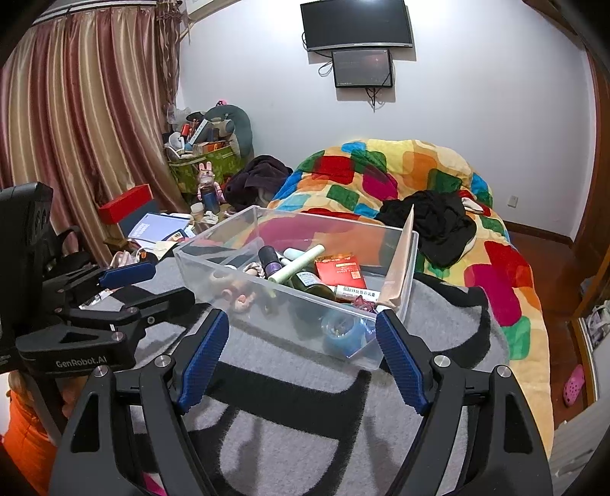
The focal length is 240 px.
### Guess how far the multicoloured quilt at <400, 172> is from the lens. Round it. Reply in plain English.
From where the picture was taken, the multicoloured quilt at <400, 172> is about 31 inches away.

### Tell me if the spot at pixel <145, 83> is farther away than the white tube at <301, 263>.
yes

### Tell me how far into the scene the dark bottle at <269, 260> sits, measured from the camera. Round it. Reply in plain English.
Looking through the camera, the dark bottle at <269, 260> is about 13 inches away.

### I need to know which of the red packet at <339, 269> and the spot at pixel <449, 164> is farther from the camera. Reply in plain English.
Given the red packet at <339, 269> and the spot at pixel <449, 164>, the farther one from the lens is the spot at pixel <449, 164>.

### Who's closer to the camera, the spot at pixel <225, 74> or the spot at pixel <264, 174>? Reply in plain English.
Of the spot at pixel <225, 74> and the spot at pixel <264, 174>, the one in front from the camera's view is the spot at pixel <264, 174>.

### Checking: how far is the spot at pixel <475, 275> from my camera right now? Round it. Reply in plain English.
From the viewpoint of this photo, the spot at pixel <475, 275> is 17 inches away.

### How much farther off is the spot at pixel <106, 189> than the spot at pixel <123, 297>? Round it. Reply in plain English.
In this image, the spot at pixel <106, 189> is behind the spot at pixel <123, 297> by roughly 38 inches.

